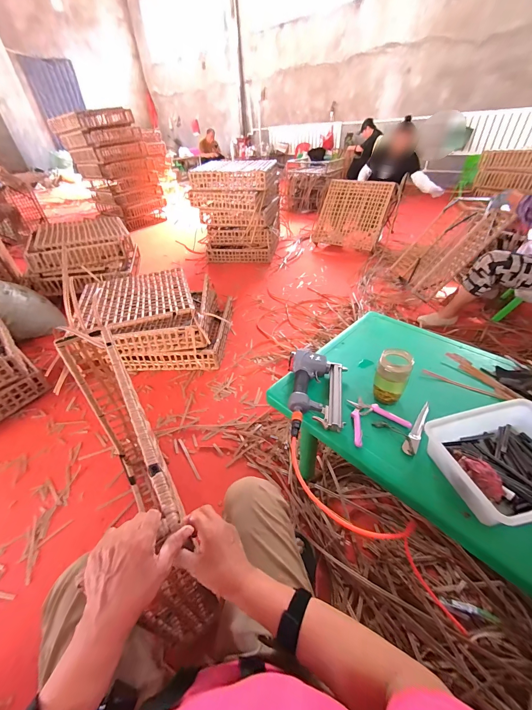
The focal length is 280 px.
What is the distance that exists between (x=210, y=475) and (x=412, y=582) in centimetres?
73.1

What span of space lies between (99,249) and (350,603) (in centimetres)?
236.9

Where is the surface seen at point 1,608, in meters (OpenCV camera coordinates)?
(-0.765, 0.732, 0.802)

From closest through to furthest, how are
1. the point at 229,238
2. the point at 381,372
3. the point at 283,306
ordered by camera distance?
the point at 381,372 < the point at 283,306 < the point at 229,238

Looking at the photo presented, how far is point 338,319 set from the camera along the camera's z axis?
1.90 meters

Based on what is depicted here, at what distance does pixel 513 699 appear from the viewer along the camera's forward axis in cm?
64.1

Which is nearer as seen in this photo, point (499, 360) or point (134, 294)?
point (499, 360)

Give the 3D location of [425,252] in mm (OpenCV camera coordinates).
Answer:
(1343, -866, 2344)

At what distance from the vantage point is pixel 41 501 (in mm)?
1011

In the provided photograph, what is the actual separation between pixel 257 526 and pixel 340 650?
8.71 inches

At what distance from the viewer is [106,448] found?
1182mm

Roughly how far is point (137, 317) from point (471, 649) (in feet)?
5.48

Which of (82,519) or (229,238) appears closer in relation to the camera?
(82,519)

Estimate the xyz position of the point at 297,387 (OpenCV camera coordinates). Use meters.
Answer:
(0.084, 0.087, 0.740)

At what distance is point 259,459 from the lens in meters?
1.14

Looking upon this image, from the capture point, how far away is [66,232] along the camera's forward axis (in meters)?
2.00

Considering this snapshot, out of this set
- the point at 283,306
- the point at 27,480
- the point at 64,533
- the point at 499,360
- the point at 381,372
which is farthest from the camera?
the point at 283,306

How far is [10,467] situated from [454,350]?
169.9 cm

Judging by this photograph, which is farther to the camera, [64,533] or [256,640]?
[64,533]

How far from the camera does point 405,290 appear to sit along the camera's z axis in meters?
2.24

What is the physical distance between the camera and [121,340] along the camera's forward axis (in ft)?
4.43

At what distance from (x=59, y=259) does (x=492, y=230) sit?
274.5 cm

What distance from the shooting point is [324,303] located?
209.1 centimetres
